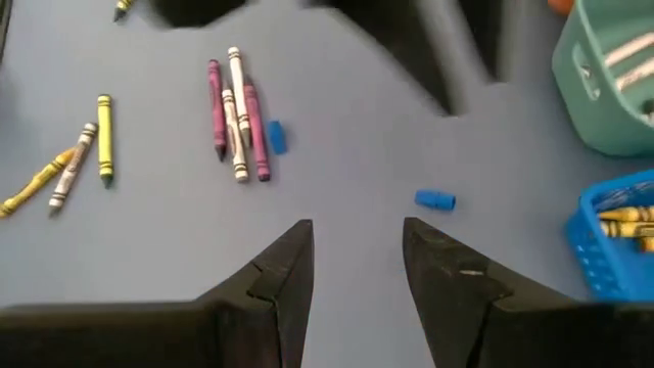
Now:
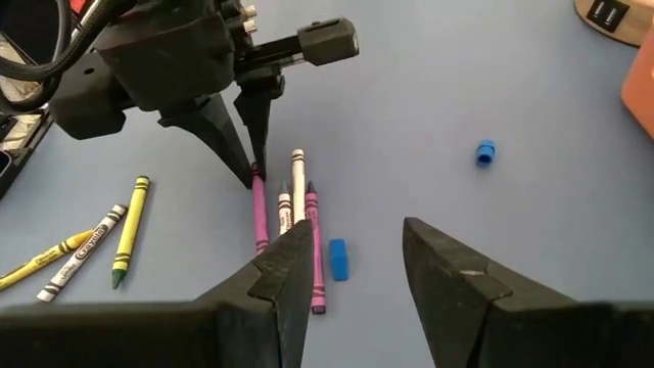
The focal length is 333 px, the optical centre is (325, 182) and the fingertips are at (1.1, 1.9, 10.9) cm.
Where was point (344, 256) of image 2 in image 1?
[281, 133]
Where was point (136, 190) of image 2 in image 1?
[100, 107]
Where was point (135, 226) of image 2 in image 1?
[109, 138]
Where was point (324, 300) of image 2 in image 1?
[268, 170]
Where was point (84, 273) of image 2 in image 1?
[79, 183]
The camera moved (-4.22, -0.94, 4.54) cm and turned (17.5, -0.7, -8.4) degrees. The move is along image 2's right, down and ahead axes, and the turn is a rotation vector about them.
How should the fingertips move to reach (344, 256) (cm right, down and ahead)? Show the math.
Same point in image 1: (281, 133)
Lens distortion: small
With the camera's turn undone = (281, 133) rotated by (-17.5, 0.7, 8.4) degrees = (285, 230)
Parallax in x = 285 − 344 = -59 px
Pixels from centre = 285 − 325 = -40 px
Depth = (focal length × move right − pixels from centre × move ahead) ÷ parallax = (333 × (-4.22) − (-40) × 4.54) ÷ (-59) = (-1405.26 − (-181.6)) ÷ (-59) = -1223.66 ÷ (-59) = 20.7 cm
Right of the camera = (x − centre x) × depth ÷ focal length = (344 − 325) × 20.7 ÷ 333 = 1.2 cm
Down from the camera = (y − centre y) × depth ÷ focal length = (256 − 182) × 20.7 ÷ 333 = 4.6 cm
Offset = (right, down, depth) − fingertips = (1.2, 4.6, 20.7) − (1.1, 1.9, 10.9) = (0.1, 2.7, 9.8) cm
Between the fingers? no
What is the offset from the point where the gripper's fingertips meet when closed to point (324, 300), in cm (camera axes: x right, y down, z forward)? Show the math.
Same point in image 1: (268, 170)
Lens distortion: small
With the camera's turn undone = (268, 170) rotated by (-17.5, 0.7, 8.4) degrees = (265, 265)
Parallax in x = 265 − 324 = -59 px
Pixels from centre = 265 − 325 = -60 px
Depth = (focal length × move right − pixels from centre × move ahead) ÷ parallax = (333 × (-4.22) − (-60) × 4.54) ÷ (-59) = (-1405.26 − (-272.4)) ÷ (-59) = -1132.86 ÷ (-59) = 19.2 cm
Right of the camera = (x − centre x) × depth ÷ focal length = (324 − 325) × 19.2 ÷ 333 = -0.1 cm
Down from the camera = (y − centre y) × depth ÷ focal length = (300 − 182) × 19.2 ÷ 333 = 6.8 cm
Offset = (right, down, depth) − fingertips = (-0.1, 6.8, 19.2) − (1.1, 1.9, 10.9) = (-1.2, 4.9, 8.3) cm
Between the fingers? no
